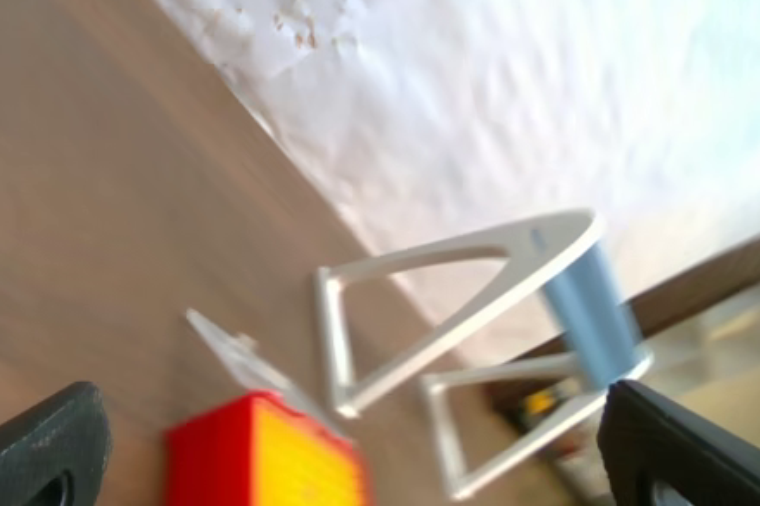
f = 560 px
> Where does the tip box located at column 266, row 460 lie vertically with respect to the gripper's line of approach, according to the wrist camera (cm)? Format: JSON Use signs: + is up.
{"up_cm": -16.3}
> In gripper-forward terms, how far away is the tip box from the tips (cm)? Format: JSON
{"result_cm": 12.1}
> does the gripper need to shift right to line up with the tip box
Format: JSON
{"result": false}
